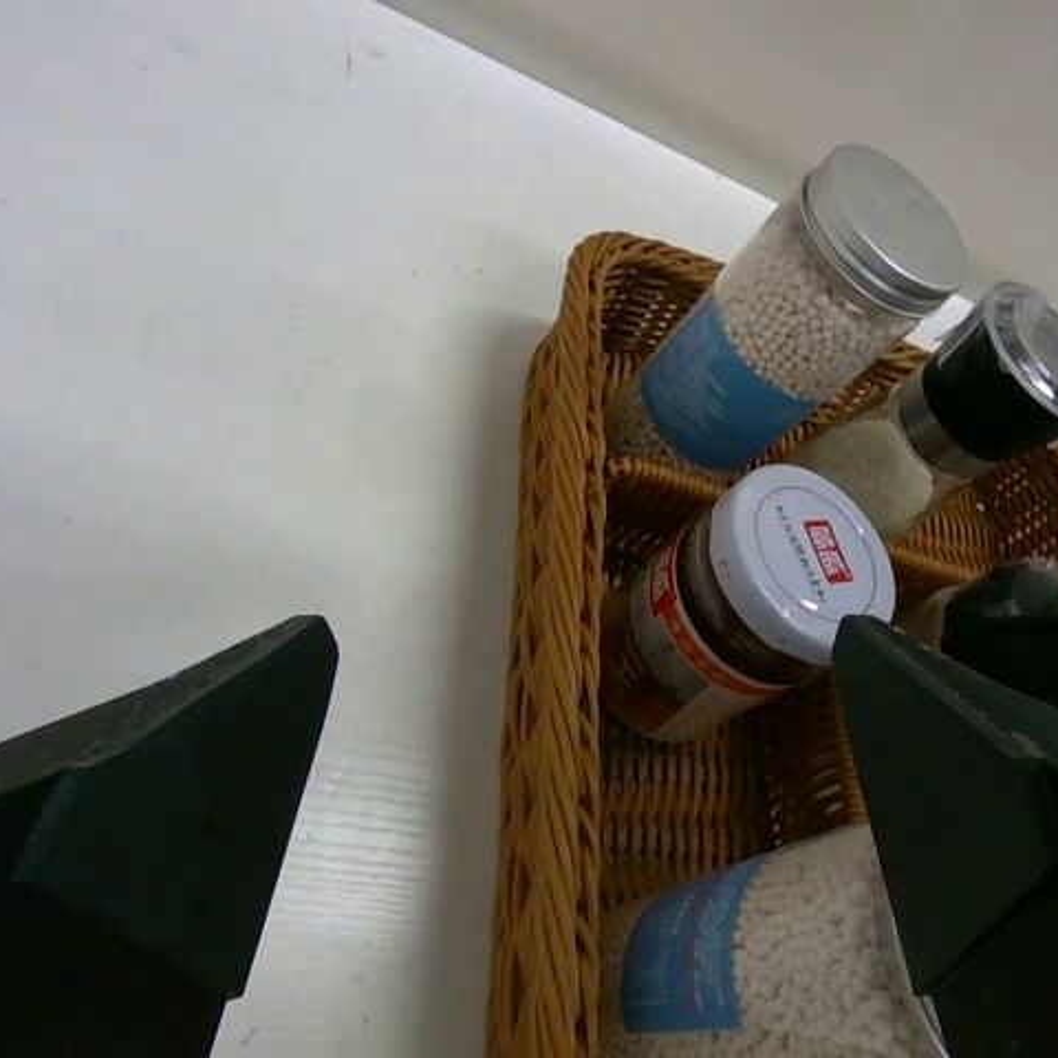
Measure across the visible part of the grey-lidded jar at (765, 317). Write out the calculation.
Actual size ≈ 5.6 cm
Edges: (721, 274), (838, 390)
Size in the image = √((838 - 721)² + (390 - 274)²) = 165 px
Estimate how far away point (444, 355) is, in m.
0.360
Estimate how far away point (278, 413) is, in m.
0.310
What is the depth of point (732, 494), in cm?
24.8
